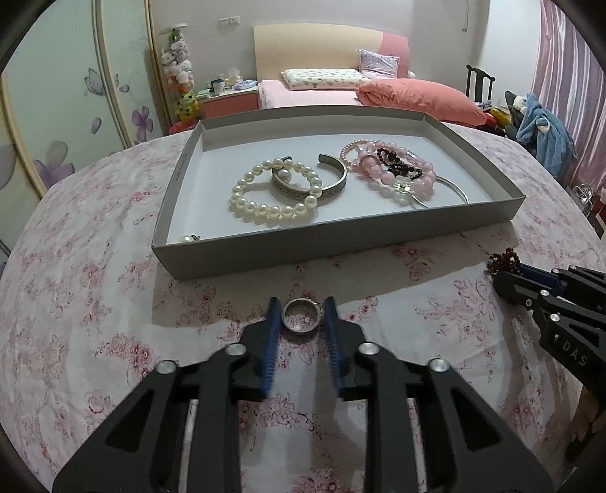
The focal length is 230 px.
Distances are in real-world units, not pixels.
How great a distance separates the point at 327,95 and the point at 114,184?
149.2cm

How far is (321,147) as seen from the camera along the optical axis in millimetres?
243

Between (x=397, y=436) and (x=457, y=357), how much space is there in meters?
0.10

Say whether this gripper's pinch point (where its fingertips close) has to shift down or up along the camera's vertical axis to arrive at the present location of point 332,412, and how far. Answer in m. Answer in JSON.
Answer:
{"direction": "down", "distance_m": 0.045}

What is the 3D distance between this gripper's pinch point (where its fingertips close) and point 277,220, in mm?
68

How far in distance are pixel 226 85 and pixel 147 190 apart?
1.87m

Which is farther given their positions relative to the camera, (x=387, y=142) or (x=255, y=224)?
(x=387, y=142)

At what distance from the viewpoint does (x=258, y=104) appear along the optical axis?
154.1 centimetres

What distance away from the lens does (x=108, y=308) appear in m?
0.12

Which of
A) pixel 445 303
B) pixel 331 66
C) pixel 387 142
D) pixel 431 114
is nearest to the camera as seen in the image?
pixel 445 303

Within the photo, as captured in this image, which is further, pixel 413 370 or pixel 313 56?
pixel 313 56

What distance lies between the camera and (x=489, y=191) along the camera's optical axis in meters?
0.20

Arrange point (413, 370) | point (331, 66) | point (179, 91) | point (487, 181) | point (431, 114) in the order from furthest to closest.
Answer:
point (331, 66)
point (179, 91)
point (431, 114)
point (487, 181)
point (413, 370)

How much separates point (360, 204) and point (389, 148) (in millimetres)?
97

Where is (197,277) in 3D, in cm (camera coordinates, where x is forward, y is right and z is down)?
(14.0, -6.8, 2.0)

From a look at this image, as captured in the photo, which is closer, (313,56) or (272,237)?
(272,237)

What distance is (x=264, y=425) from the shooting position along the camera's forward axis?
87 millimetres

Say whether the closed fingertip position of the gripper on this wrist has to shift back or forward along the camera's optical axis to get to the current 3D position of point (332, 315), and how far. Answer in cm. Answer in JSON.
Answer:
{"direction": "back", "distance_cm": 3.0}

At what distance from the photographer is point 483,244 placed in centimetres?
15.7

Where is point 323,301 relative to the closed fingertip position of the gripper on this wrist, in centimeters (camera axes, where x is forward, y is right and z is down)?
(0.0, 1.2, -0.3)

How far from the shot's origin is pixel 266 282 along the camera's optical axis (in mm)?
139

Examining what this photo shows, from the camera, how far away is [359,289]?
0.443 ft

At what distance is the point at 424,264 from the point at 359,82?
5.960 feet

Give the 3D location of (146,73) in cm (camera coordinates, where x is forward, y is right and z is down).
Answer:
(113.7, -122.3, -135.5)

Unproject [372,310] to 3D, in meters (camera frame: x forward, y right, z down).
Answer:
(0.126, 0.040, 0.037)

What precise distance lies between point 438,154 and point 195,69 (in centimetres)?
214.1

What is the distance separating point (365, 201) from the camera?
18.4 cm
